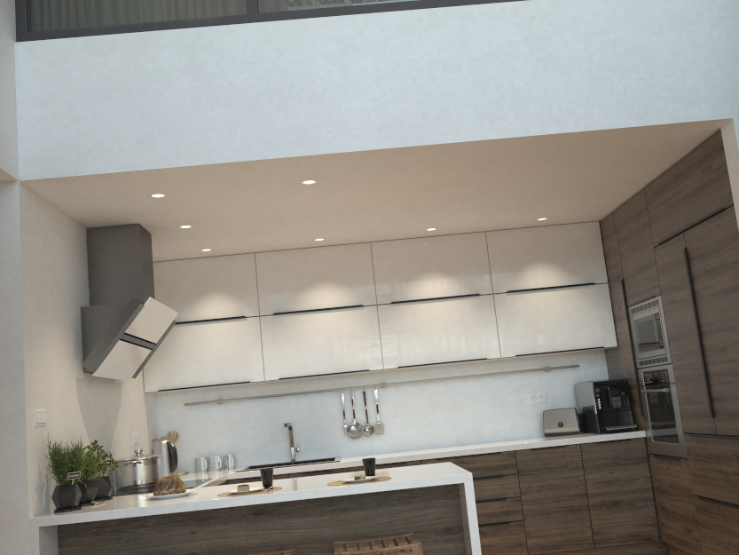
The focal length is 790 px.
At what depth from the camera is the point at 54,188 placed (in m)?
3.88

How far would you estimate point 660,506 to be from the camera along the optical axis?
5221mm

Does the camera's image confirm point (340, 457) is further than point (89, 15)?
Yes

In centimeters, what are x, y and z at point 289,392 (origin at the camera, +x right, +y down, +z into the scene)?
(-61, 87, 595)

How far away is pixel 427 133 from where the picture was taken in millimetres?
3806

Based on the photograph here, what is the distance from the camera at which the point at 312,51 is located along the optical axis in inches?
152

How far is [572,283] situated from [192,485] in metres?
3.08

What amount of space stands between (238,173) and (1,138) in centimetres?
108

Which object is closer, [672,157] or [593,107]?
[593,107]

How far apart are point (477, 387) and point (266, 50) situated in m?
3.18

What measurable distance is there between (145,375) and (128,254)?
1.31 meters

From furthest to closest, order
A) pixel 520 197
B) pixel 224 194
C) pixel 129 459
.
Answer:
pixel 520 197, pixel 129 459, pixel 224 194

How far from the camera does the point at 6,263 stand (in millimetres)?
3652

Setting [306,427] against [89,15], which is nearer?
[89,15]

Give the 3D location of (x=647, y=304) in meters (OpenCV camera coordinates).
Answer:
(1.82, 0.17, 5.16)

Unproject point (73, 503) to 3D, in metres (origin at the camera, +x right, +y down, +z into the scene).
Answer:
(-1.38, 1.05, 3.64)

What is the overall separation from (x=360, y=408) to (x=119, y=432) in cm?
182

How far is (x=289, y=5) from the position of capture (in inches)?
156

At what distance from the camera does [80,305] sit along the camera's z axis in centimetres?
443

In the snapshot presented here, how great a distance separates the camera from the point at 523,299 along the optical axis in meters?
5.79

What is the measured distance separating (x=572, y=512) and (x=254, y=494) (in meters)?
2.63

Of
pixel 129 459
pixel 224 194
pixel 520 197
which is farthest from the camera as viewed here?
pixel 520 197

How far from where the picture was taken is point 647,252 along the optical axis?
16.6 ft
